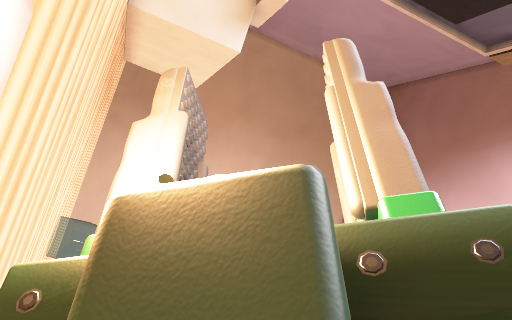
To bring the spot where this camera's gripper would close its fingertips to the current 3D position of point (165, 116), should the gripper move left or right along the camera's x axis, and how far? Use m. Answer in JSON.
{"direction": "left", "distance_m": 0.030}

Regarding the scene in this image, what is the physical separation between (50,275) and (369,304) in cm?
5.8

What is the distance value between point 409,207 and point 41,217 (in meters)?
0.624

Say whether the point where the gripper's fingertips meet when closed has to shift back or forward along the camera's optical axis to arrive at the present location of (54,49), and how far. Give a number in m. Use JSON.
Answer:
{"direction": "forward", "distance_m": 0.166}

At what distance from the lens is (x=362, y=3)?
238.7 cm

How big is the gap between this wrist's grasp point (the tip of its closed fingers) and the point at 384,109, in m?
0.058

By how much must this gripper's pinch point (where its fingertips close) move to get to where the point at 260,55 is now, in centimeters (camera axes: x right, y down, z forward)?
(3.4, -79.5, 313.6)

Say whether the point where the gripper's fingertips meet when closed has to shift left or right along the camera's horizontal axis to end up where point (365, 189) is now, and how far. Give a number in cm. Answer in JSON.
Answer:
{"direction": "right", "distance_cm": 2.2}

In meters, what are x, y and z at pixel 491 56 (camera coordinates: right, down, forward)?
(1.327, -0.583, 2.357)

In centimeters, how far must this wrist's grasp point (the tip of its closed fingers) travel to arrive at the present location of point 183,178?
5.2

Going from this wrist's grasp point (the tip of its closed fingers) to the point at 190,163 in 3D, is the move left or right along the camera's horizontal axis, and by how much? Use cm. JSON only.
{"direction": "left", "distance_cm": 2.3}

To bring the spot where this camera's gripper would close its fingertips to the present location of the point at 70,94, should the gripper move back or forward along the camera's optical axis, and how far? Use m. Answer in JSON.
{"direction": "forward", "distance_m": 0.318}

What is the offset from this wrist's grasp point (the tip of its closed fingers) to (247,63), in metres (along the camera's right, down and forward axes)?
(-0.068, -0.724, 3.103)

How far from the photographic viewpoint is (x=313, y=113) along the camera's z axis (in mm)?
3444

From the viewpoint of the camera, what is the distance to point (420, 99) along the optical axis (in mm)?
3099

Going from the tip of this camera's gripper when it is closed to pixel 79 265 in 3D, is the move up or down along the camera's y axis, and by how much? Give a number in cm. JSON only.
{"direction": "down", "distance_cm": 4.7}

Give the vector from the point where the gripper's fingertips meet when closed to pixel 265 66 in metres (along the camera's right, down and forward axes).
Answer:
(0.073, -0.712, 3.150)

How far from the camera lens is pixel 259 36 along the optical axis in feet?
10.781

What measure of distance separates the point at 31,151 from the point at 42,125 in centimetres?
2.6

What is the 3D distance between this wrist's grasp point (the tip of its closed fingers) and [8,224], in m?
0.334
